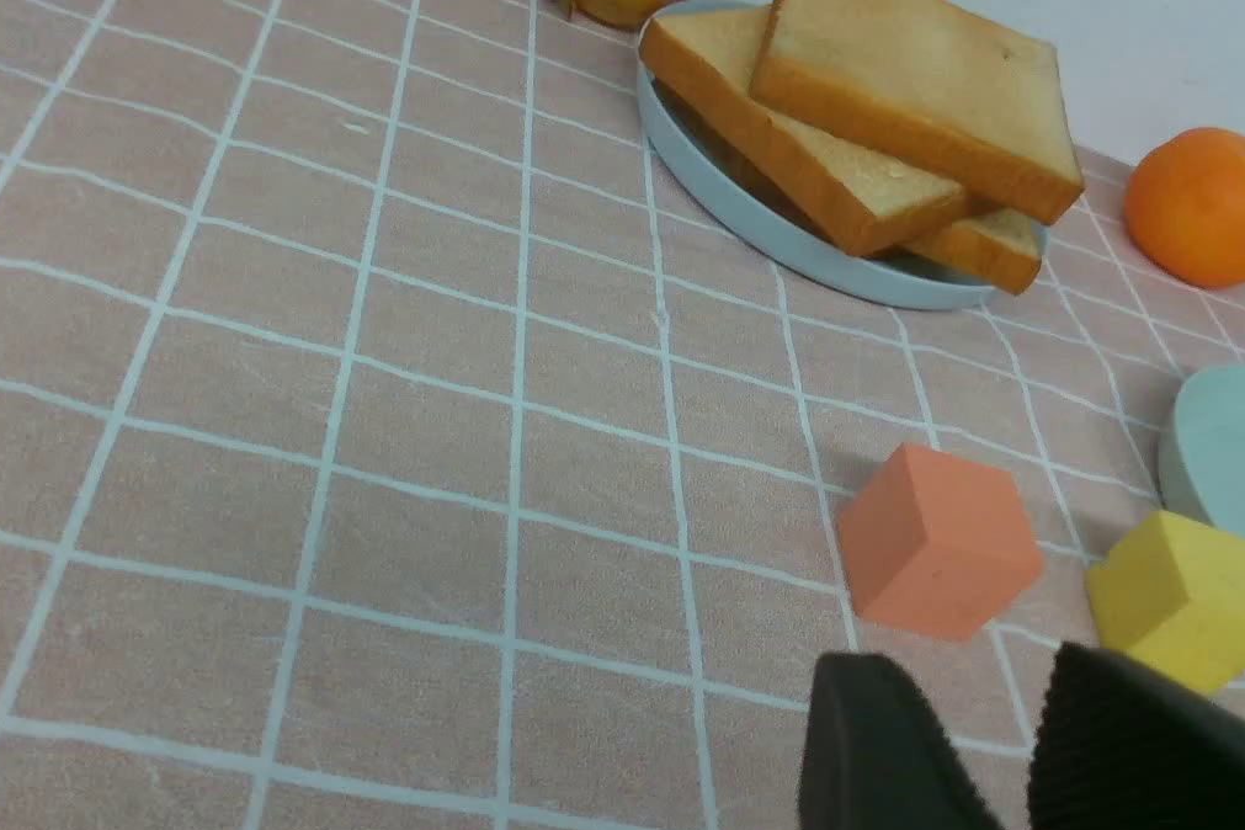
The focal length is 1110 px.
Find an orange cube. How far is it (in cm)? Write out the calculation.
Position in the image: (935, 542)
Edges: (838, 516), (1040, 576)
Size in the image = √((1040 - 838)² + (576 - 516)²) = 211 px
Real size ≈ 5.5 cm
Distance from the camera = focal length × real size / size in the image = 1110 × 5.5 / 211 = 28.9 cm
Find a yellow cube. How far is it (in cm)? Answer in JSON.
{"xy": [1186, 599], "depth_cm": 31.0}
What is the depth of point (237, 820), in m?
0.204
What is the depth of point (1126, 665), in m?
0.109
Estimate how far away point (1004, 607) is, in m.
0.298
